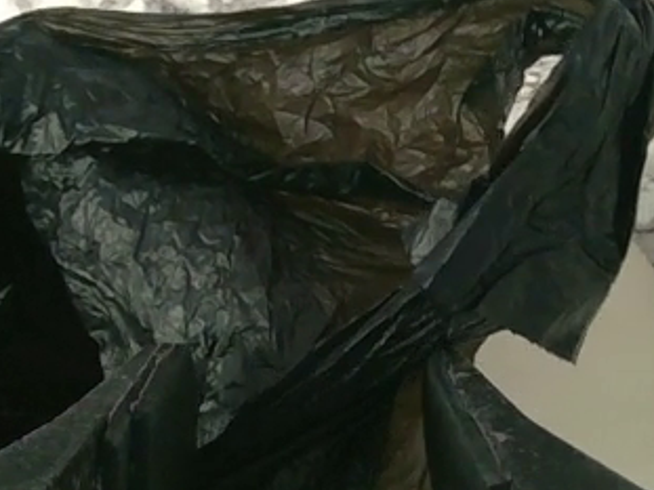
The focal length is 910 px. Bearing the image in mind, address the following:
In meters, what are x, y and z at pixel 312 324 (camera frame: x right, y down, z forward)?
(-0.002, 0.014, 0.155)

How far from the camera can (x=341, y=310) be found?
159 mm

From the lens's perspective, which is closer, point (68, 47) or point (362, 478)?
point (362, 478)

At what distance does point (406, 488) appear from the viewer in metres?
0.150

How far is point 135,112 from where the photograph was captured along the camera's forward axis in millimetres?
170

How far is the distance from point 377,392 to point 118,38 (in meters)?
0.091

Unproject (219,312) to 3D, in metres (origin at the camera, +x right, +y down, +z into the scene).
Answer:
(-0.018, 0.011, 0.153)

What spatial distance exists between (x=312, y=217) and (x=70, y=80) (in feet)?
0.177

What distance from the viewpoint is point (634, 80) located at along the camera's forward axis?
0.509 ft

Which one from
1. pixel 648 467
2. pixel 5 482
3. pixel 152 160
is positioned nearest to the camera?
pixel 5 482

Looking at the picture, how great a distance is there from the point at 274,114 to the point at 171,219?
3.0 centimetres

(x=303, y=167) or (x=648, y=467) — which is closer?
(x=303, y=167)

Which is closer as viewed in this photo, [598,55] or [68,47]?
[598,55]

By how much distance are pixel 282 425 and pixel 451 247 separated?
1.51 inches

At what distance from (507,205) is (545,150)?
12 millimetres

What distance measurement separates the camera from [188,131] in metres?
0.167

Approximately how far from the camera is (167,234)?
0.160 meters

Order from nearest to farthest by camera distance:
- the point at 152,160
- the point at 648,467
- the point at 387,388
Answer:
1. the point at 387,388
2. the point at 152,160
3. the point at 648,467

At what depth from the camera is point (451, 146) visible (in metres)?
0.167

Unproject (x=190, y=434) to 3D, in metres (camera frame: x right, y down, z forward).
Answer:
(-0.022, 0.030, 0.147)

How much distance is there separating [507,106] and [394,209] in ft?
0.092

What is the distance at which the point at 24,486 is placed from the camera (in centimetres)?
8.7

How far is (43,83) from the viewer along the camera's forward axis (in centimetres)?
17.7
